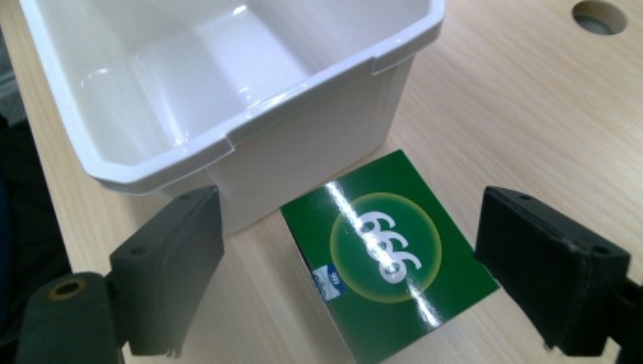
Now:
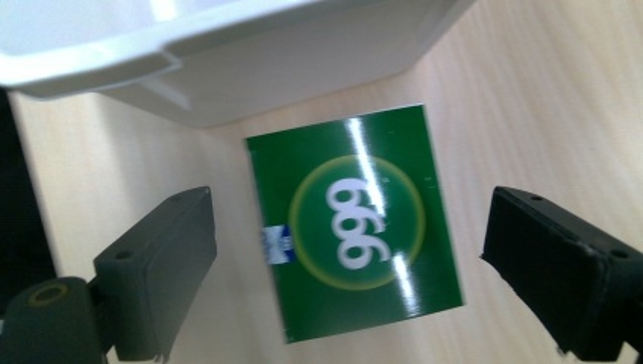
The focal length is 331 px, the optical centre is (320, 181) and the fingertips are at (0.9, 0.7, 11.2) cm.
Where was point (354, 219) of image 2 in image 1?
[383, 241]
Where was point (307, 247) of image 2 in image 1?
[352, 276]
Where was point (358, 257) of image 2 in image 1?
[397, 271]
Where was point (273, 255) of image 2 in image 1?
[327, 292]
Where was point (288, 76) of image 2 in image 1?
[298, 161]
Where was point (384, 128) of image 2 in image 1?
[381, 171]
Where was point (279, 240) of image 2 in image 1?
[328, 277]
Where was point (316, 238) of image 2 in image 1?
[358, 266]
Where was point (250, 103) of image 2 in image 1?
[274, 193]
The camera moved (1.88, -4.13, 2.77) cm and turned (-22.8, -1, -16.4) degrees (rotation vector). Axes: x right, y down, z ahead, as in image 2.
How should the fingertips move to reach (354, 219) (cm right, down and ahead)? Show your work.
Same point in image 1: (383, 241)
Lens distortion: small
Without the rotation = (383, 241) rotated by (22.8, 1, 16.4) degrees = (388, 126)
Disparity in y = 126 - 219 = -93 px
Pixels from centre = 126 - 181 = -55 px
Depth = (focal length * move down - pixels from centre * move ahead) / disparity = (331 * (-4.13) - (-55) * 2.77) / (-93) = (-1367.03 - (-152.35)) / (-93) = -1214.68 / (-93) = 13.1 cm
Right of the camera = (x - centre x) * depth / focal length = (354 - 320) * 13.1 / 331 = 1.3 cm
Down from the camera = (y - centre y) * depth / focal length = (219 - 181) * 13.1 / 331 = 1.5 cm
From the fingertips = (right, down, depth) - fingertips = (1.3, 1.5, 13.1) - (0.9, 0.7, 11.2) = (0.4, 0.8, 1.9) cm
Between the fingers? no
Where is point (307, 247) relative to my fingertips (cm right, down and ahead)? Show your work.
Same point in image 1: (352, 276)
Lens distortion: small
Without the rotation = (352, 276) rotated by (22.8, 1, 16.4) degrees = (348, 149)
Disparity in y = 149 - 247 = -98 px
Pixels from centre = 149 - 181 = -32 px
Depth = (focal length * move down - pixels from centre * move ahead) / disparity = (331 * (-4.13) - (-32) * 2.77) / (-98) = (-1367.03 - (-88.64)) / (-98) = -1278.39 / (-98) = 13.0 cm
Right of the camera = (x - centre x) * depth / focal length = (307 - 320) * 13.0 / 331 = -0.5 cm
Down from the camera = (y - centre y) * depth / focal length = (247 - 181) * 13.0 / 331 = 2.6 cm
From the fingertips = (right, down, depth) - fingertips = (-0.5, 2.6, 13.0) - (0.9, 0.7, 11.2) = (-1.4, 1.9, 1.8) cm
Between the fingers? no
